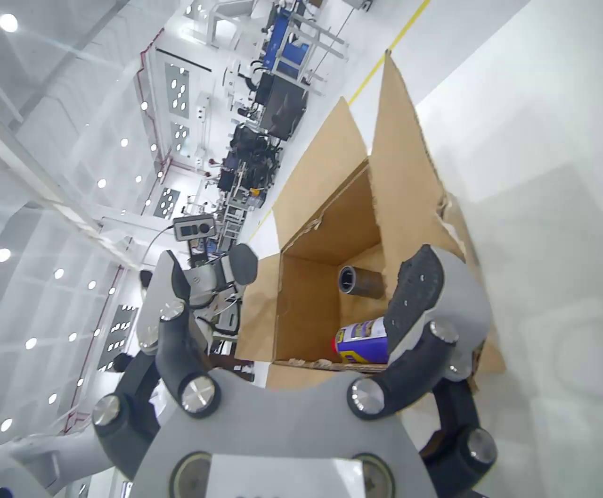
Input: Range to pixel (81, 147) (cm)? Roughly is fine.
Output: ~409 centimeters.
Input: Report the depth value at pixel (101, 168). (Unit: cm) Roughly is fine.
Output: ~482 centimeters.
Input: i need the depth for pixel (368, 178)
(Unit: cm) Roughly is fine.
Output: ~30 centimeters.
Input: Straight-line distance, pixel (101, 168) to pixel (368, 178) (cm)? Roughly is fine.
Output: ~650 centimeters.
Input: the depth at pixel (338, 185) (cm)? Roughly is fine.
Output: ~33 centimeters.
Input: Estimate how far from the lens pixel (220, 277) is. (Unit: cm) Roughly is fine.
Output: ~33 centimeters.
Input: Compute the norm of the vector from pixel (220, 277) to pixel (338, 185). (Unit: cm) Roughly is fine.
Output: ~22 centimeters.
Input: Could you estimate how far pixel (230, 388) is from the camera (cm)? Roughly is fine.
Output: ~6 centimeters.
